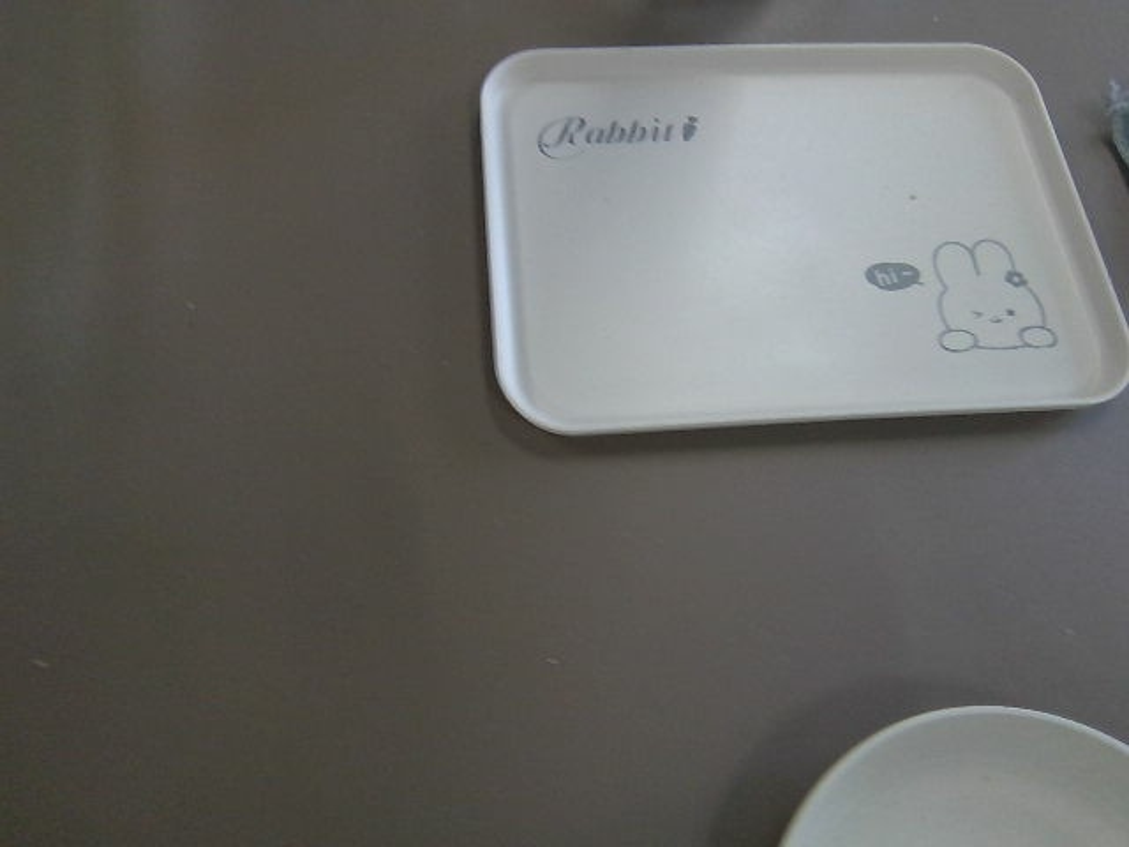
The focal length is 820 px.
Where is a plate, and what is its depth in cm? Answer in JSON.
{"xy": [808, 230], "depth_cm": 42.2}
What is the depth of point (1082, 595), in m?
0.358
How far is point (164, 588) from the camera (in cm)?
34.7
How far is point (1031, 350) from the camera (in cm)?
40.0
